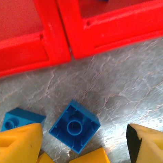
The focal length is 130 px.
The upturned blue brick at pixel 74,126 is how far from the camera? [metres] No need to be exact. Roughly 0.12m from the viewpoint.
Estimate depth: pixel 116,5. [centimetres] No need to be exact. The camera is 12cm from pixel 116,5.
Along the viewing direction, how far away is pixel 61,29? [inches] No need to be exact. 3in.
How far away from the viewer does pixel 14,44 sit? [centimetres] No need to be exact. Its depth is about 8cm.
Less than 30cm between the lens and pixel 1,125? yes
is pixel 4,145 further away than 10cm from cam no
